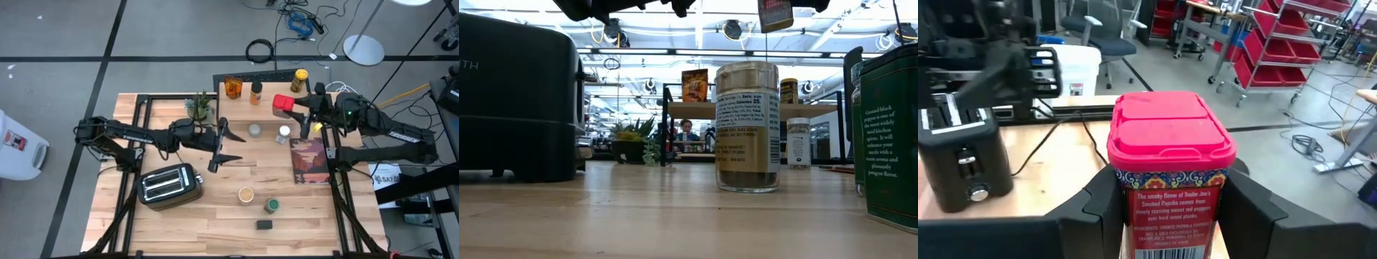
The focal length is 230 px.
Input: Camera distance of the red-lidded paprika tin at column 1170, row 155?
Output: Roughly 7.6 centimeters from the viewpoint.
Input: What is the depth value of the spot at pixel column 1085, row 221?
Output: 5.4 centimeters or so.
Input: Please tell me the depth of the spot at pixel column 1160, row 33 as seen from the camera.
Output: Looks like 458.4 centimeters.
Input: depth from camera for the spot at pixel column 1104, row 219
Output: 6.2 centimeters or so.
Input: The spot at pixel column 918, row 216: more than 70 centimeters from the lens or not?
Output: nope
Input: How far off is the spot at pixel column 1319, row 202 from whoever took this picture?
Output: 177.4 centimeters or so.
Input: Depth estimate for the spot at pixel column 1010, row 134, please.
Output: That's 64.9 centimeters.
